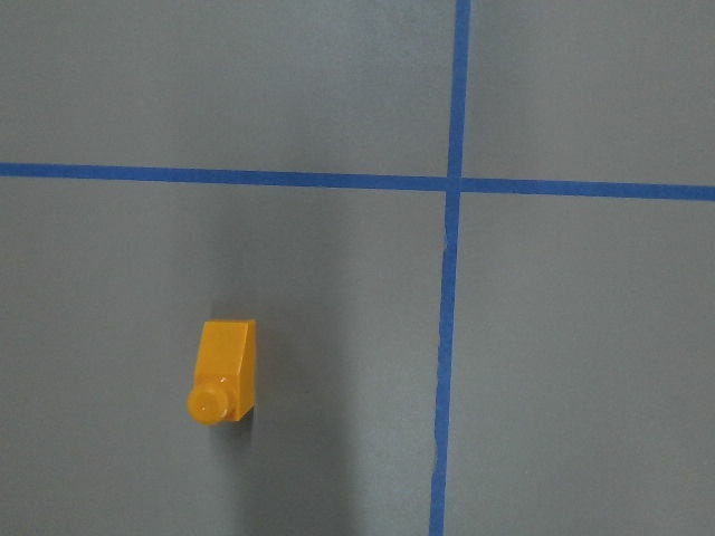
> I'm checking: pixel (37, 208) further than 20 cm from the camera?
yes
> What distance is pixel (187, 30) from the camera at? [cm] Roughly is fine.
37 cm
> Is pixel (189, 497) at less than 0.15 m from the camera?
no
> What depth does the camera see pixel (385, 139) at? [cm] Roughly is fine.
36 cm
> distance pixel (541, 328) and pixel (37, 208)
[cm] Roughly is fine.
38 cm
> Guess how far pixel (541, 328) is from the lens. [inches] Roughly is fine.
14 in
